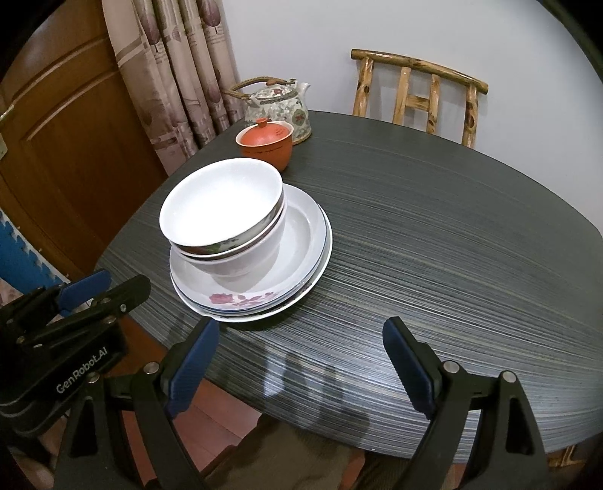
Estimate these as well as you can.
### Figure out the depth difference between point (288, 257) and the closer point (238, 235)
98mm.

### How far into the scene is point (424, 280), counting from the camera?
234mm.

### How far from the camera would you say point (383, 372) is?
185mm.

### Kindly provide the distance between point (238, 235) and point (469, 285).
257mm.

### Ranking point (376, 395) and point (268, 272) by distance from the camera, which comes out farther?
Point (268, 272).

### How far apart are point (288, 257) and point (268, 272) in real space, point to point?
30mm.

